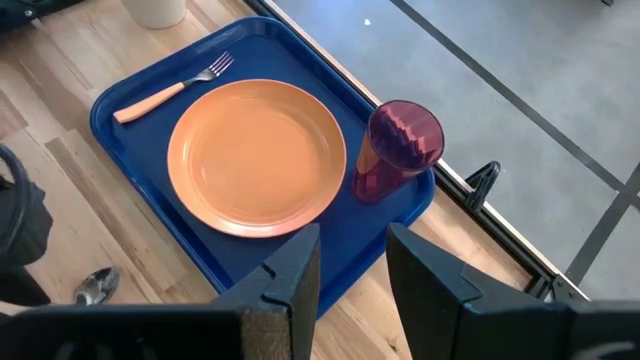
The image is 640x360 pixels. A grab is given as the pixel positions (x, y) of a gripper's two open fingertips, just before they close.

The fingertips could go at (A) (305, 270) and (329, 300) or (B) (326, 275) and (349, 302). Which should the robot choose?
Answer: B

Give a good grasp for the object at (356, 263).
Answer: [[342, 262], [362, 284]]

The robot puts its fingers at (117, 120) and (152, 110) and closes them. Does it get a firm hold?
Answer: No

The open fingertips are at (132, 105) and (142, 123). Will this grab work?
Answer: Yes

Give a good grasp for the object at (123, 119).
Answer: [[148, 95], [166, 110]]

